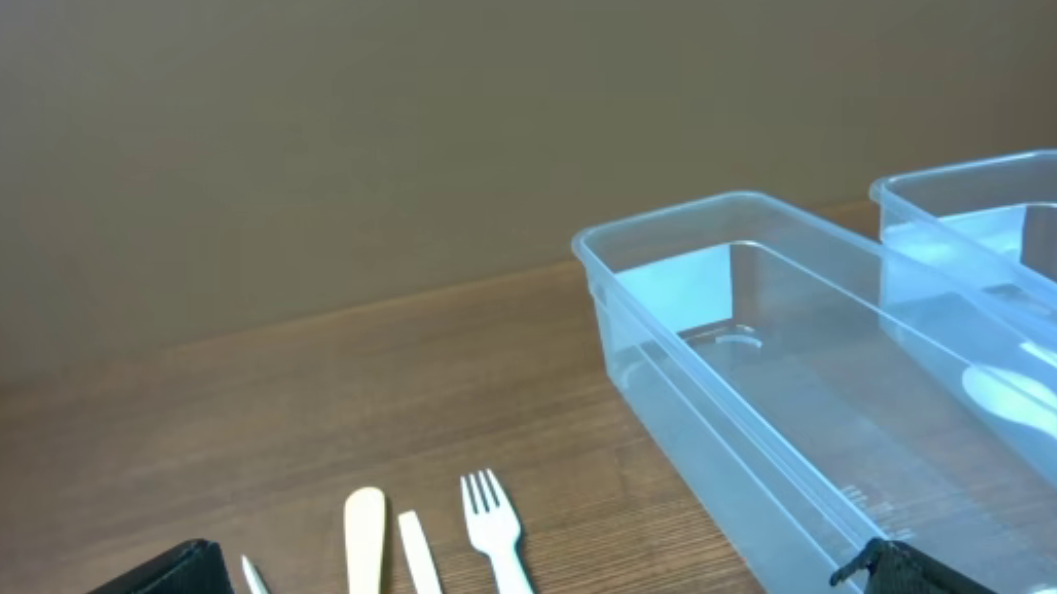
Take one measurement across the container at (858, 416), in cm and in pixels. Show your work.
Actual size ≈ 15.9 cm
Edges: (746, 560), (1055, 331)
Size in the image = √((1055 − 746)² + (560 − 331)²) = 385 px
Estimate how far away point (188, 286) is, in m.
0.585
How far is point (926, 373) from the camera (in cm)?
35.2
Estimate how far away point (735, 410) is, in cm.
24.8
